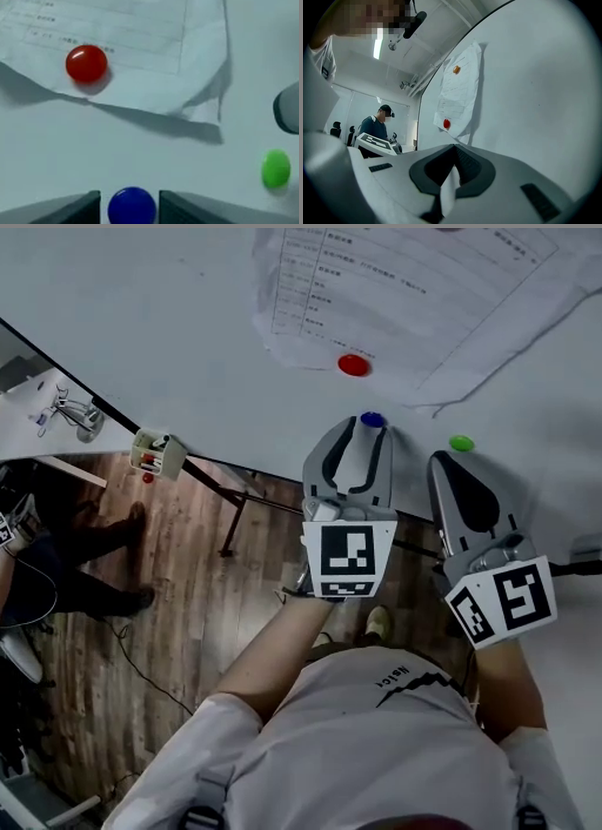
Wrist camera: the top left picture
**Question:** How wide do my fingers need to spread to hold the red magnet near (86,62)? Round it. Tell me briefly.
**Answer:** The width of the red magnet near (86,62) is 3 centimeters.

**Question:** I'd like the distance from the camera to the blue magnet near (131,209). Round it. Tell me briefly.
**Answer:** In camera coordinates, the blue magnet near (131,209) has a depth of 11 centimeters.

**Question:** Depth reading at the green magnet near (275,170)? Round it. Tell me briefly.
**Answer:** Along the camera's viewing axis, the green magnet near (275,170) is 12 centimeters out.

